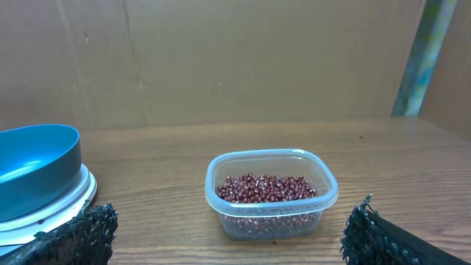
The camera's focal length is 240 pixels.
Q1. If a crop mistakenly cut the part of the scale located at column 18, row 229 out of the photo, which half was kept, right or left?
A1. Right

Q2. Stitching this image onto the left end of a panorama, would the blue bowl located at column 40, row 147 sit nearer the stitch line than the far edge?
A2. No

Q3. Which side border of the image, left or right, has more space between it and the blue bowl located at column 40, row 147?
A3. Right

